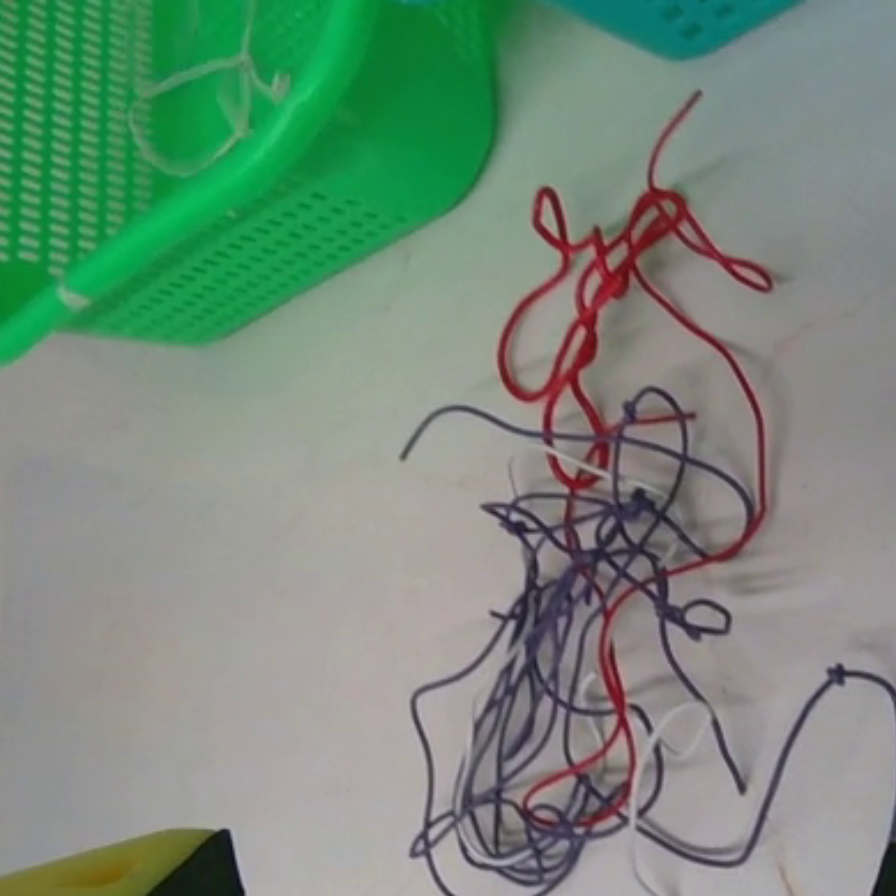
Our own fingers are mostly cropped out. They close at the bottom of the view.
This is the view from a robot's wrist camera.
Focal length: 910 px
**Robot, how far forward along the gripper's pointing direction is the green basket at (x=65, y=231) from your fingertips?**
That'd be 35.6 cm.

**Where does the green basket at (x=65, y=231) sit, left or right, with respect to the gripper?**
I'm going with left.

